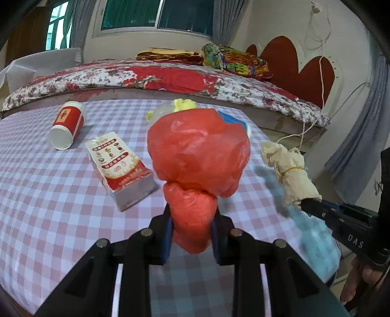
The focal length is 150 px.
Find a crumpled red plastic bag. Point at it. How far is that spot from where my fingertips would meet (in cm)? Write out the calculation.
Where the fingertips would meet: pixel (190, 205), depth ≈ 13.1 cm
Crumpled red plastic bag: pixel (198, 149), depth ≈ 8.4 cm
Forward = object depth - fingertip depth = 8.4 - 13.1 = -4.7 cm
Right of the fingertips ≈ 0.5 cm
Down from the fingertips ≈ -4.5 cm
Distance = √(forward² + right² + down²) = √((-4.7)² + 0.5² + (-4.5)²) = 6.5 cm
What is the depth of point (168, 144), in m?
0.087
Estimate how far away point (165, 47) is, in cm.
146.9
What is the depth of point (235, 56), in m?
1.046
